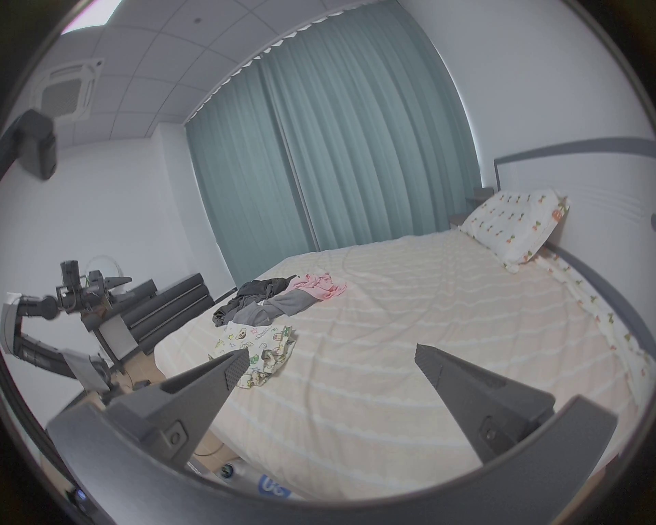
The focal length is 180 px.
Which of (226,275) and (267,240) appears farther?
(226,275)

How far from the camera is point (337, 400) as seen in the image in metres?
0.32

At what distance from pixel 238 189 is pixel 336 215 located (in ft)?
4.24

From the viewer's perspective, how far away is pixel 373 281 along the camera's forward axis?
79.4 cm

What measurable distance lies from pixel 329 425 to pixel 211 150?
2917mm

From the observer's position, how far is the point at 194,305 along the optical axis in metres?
2.02

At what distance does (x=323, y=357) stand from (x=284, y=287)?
0.63m

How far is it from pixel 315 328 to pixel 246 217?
1964 millimetres

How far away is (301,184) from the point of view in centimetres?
169.8

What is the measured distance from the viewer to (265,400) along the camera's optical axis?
1.160ft

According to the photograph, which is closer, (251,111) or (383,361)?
(383,361)

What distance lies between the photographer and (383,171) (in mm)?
1407

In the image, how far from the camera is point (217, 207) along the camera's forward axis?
2.21 m

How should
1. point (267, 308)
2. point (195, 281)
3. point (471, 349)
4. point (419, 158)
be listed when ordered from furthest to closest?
1. point (195, 281)
2. point (419, 158)
3. point (267, 308)
4. point (471, 349)

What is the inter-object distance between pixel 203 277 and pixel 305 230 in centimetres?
171.0

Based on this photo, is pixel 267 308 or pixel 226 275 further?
pixel 226 275

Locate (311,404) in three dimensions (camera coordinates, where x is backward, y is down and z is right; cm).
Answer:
(-31.9, 30.6, -3.5)

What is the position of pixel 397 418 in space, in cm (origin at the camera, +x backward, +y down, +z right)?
(-24.8, 28.6, 13.0)

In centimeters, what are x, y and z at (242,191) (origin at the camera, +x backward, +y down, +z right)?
(-195.8, -87.7, -104.9)

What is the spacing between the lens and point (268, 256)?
7.220ft

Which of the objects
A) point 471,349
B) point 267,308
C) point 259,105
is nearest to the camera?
point 471,349

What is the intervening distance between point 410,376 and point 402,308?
25.7 cm

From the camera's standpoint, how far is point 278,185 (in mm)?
1770
